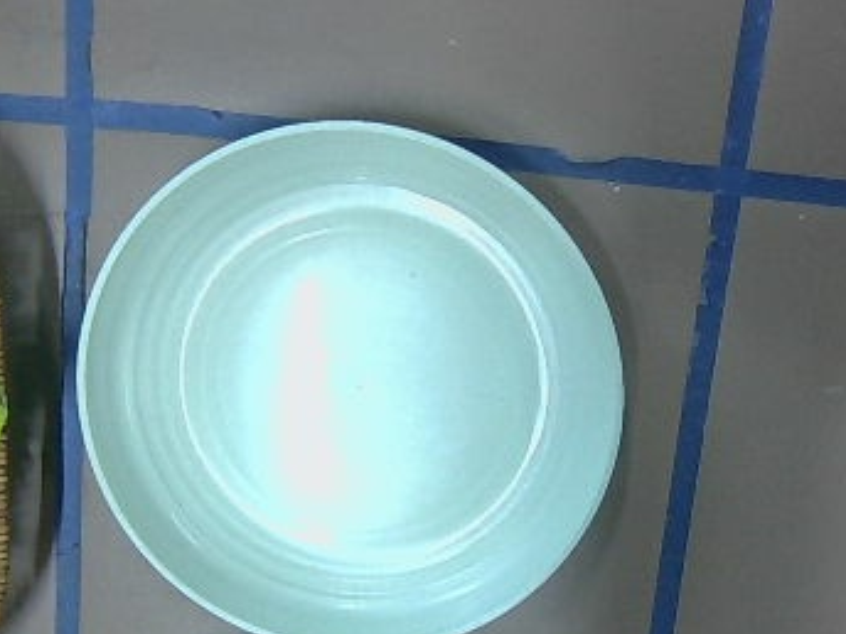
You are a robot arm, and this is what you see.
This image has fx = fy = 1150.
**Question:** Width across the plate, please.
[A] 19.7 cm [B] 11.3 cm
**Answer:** A

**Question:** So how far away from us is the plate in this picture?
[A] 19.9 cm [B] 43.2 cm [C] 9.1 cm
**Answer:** B

